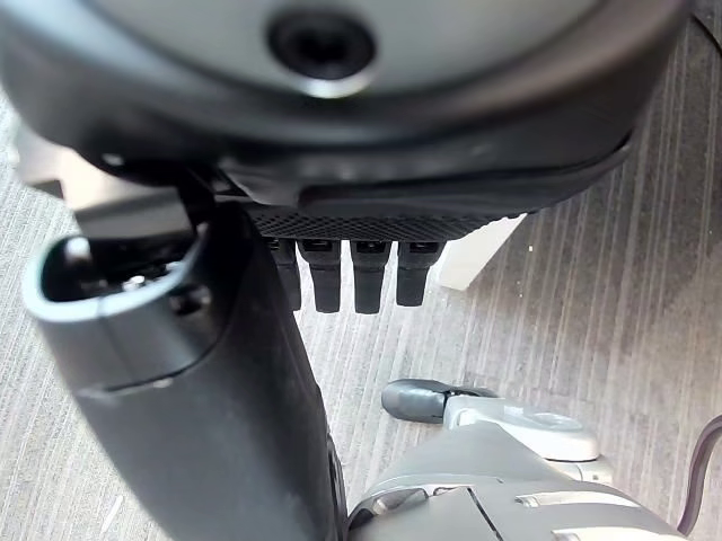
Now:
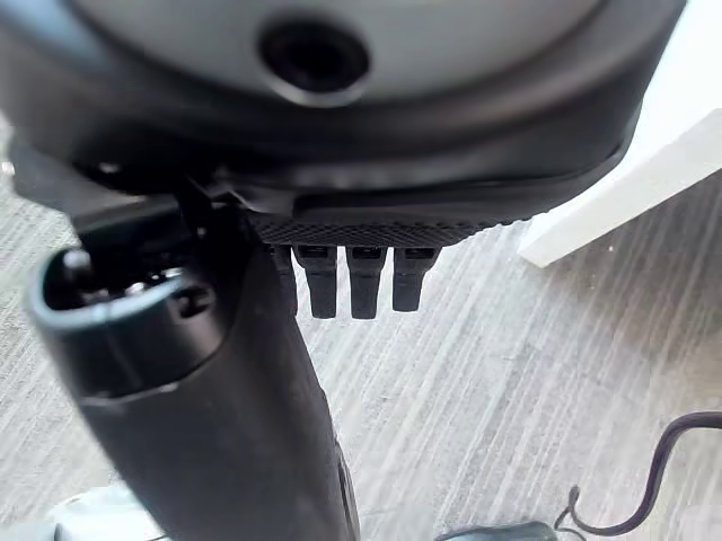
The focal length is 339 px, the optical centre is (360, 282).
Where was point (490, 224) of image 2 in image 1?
on the gripper
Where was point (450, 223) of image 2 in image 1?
on the gripper
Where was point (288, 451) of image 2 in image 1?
on the gripper
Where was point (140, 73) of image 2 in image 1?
moved
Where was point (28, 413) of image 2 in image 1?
out of view
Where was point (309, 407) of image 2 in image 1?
on the gripper
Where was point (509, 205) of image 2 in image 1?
on the gripper
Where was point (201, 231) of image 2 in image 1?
on the gripper
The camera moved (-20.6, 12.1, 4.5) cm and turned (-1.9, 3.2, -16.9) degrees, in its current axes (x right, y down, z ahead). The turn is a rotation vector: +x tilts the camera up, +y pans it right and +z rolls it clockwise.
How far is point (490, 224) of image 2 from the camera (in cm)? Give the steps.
Match in image 1: it moves with the camera, so can't triangulate
Estimated depth: about 8.0 cm
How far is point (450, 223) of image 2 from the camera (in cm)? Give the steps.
Match in image 1: it moves with the camera, so can't triangulate
Estimated depth: about 7.9 cm
